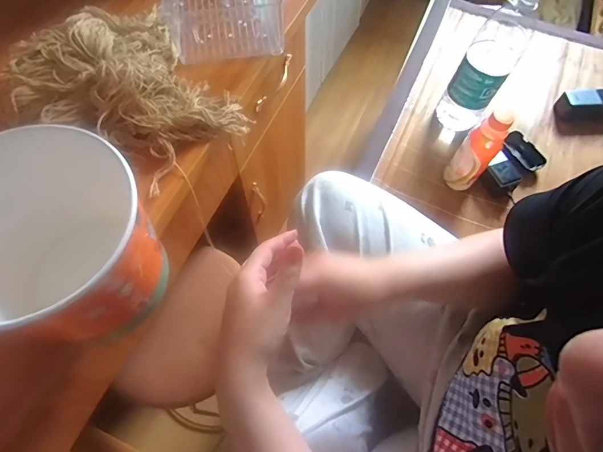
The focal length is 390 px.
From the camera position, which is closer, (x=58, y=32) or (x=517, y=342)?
(x=517, y=342)

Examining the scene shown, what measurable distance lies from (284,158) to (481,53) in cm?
45.2

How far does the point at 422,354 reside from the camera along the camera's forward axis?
0.550 m

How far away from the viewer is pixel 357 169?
2.939 feet

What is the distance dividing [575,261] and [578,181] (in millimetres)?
114

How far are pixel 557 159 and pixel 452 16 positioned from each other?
18.95 inches

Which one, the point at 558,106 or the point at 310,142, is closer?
the point at 558,106

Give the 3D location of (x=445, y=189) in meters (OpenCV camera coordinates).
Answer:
(0.315, -0.080, 0.840)

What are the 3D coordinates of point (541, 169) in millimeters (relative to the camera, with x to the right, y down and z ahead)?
(520, -123, 835)

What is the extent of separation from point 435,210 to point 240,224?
415 millimetres

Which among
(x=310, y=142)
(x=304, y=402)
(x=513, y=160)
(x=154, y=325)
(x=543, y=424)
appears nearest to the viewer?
(x=543, y=424)

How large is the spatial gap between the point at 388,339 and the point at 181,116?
41.5cm

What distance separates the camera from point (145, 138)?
0.461 m

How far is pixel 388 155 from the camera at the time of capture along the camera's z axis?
2.810 ft

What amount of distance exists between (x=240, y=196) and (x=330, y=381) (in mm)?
397

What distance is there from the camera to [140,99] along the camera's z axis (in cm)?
44.5

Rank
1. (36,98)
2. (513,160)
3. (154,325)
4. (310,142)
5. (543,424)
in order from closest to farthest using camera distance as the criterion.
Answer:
(543,424), (36,98), (154,325), (513,160), (310,142)

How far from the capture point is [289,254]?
345 millimetres

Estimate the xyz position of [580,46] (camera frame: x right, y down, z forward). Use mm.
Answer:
(718, -461, 991)

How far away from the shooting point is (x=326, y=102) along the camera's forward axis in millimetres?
1474

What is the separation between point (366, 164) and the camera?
880 millimetres

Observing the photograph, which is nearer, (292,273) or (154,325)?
(292,273)

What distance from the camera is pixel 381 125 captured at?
2.967ft
